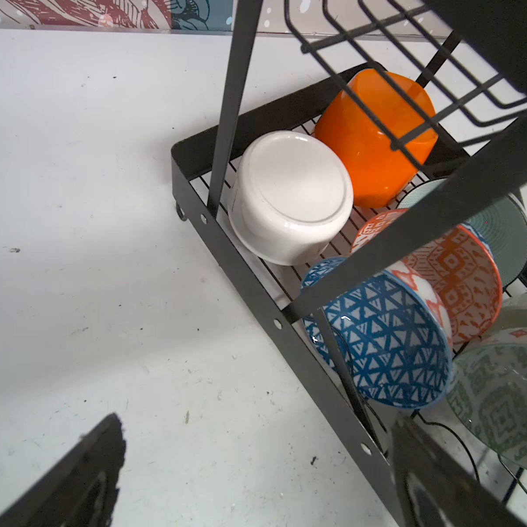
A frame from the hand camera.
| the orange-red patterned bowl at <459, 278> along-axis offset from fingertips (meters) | 0.167 |
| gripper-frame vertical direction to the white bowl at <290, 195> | up |
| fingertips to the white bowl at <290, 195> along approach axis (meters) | 0.171 |
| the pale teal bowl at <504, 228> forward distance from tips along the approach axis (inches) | 6.8 |
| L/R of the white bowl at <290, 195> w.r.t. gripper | right |
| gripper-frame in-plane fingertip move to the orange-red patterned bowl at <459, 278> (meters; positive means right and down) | (0.188, 0.048) |
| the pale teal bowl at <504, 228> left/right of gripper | right |
